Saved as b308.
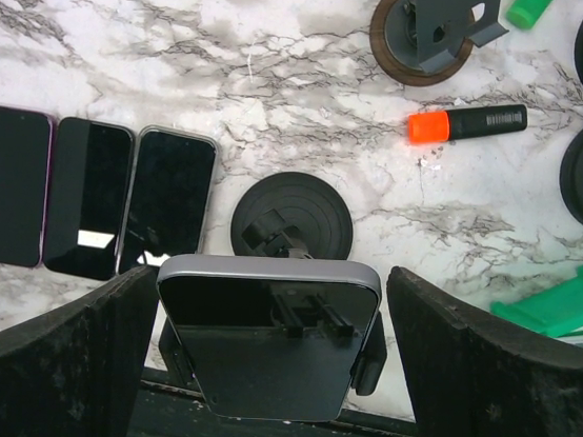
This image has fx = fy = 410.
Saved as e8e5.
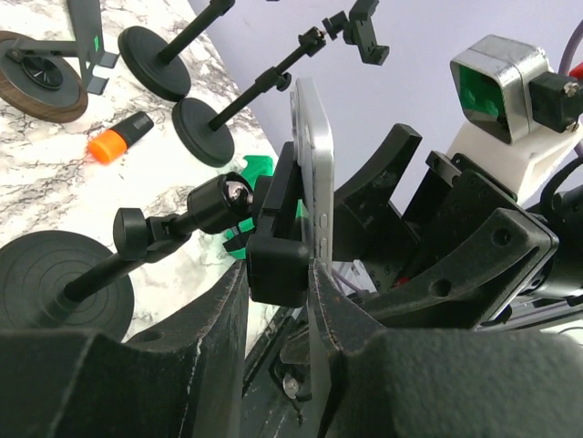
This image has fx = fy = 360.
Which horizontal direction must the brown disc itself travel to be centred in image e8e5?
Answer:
right
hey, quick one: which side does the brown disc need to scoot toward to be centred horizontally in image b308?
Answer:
left
